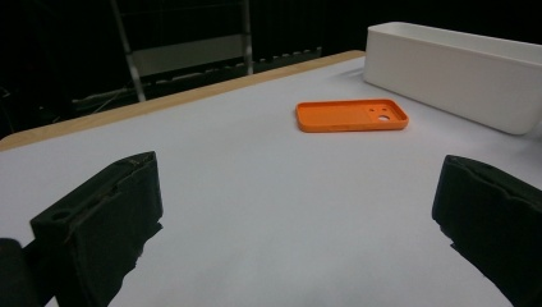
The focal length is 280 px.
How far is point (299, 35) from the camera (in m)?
2.58
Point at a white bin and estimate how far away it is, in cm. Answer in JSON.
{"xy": [471, 73], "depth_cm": 37.3}
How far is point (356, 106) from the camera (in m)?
0.43
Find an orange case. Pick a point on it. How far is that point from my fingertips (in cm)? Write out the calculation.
Where the fingertips would meet: at (294, 172), depth ≈ 11.4 cm
Orange case: at (366, 114), depth ≈ 41.5 cm
Forward = object depth - fingertip depth = 41.5 - 11.4 = 30.1 cm
Right of the fingertips ≈ 13.3 cm
Down from the fingertips ≈ -6.7 cm
Straight-line distance = sqrt(forward^2 + right^2 + down^2) = sqrt(30.1^2 + 13.3^2 + (-6.7)^2) = 33.6 cm
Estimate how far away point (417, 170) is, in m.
0.31
